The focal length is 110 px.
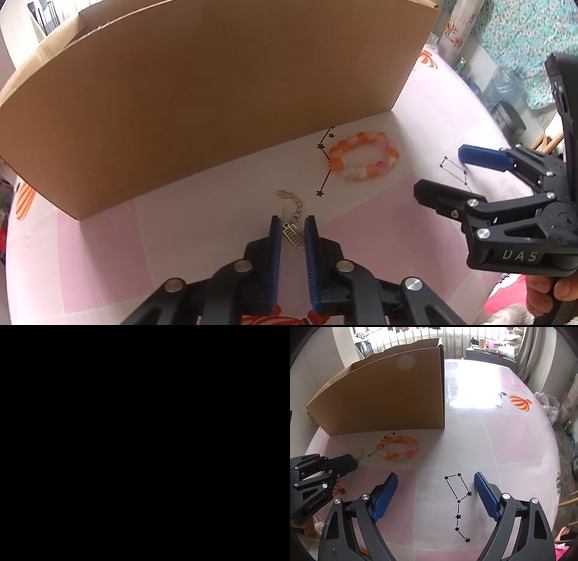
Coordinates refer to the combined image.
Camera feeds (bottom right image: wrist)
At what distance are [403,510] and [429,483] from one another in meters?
0.046

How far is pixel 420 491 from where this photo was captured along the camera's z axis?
4.70 inches

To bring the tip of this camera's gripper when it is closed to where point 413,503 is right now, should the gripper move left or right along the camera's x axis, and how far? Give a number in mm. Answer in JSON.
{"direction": "left", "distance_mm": 27}

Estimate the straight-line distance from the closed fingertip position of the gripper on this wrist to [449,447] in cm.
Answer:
4.0

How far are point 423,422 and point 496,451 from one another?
0.112 meters

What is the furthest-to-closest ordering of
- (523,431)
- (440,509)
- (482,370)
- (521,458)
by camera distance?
(482,370), (523,431), (521,458), (440,509)

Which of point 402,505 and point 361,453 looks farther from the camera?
point 361,453

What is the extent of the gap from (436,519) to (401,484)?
0.194ft

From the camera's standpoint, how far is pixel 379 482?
0.126 metres

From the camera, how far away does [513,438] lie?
0.147 meters

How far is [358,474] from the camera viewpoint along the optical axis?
0.434 ft

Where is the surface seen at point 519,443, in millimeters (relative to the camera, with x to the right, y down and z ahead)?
(136, -1, 142)

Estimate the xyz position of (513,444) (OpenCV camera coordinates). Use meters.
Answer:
(0.120, 0.001, 0.142)

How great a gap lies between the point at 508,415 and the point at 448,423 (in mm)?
122

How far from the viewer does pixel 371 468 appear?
0.137m

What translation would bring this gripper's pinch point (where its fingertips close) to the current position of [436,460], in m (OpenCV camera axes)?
(-0.001, -0.016, 0.009)

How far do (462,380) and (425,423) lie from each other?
17.4 cm

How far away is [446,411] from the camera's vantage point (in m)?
0.182

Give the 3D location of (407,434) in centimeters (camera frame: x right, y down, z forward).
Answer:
(-4.3, -1.4, 16.2)

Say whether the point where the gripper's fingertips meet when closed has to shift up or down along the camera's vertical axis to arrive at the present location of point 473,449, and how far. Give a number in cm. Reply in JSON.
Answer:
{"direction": "up", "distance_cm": 2.9}

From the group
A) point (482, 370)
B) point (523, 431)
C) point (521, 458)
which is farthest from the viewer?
point (482, 370)

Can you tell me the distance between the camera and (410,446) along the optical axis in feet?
0.496

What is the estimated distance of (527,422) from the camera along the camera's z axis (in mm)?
164

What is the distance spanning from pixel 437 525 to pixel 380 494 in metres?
0.071

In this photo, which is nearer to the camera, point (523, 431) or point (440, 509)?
point (440, 509)

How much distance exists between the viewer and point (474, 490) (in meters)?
0.114

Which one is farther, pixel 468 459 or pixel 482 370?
pixel 482 370
